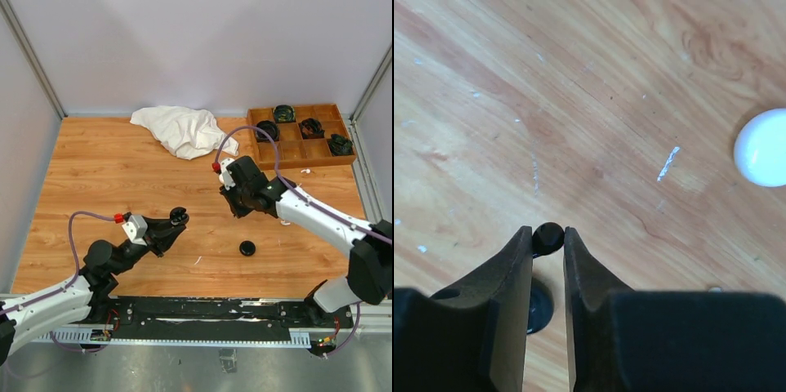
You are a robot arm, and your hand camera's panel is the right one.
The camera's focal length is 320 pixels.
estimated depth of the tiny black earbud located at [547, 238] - 13.9 cm
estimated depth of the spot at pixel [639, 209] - 23.0 cm
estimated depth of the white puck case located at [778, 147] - 20.6 cm
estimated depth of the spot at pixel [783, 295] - 26.8 cm
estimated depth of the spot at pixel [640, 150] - 21.5 cm
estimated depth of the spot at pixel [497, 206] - 21.9 cm
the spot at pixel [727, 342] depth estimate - 3.3 cm
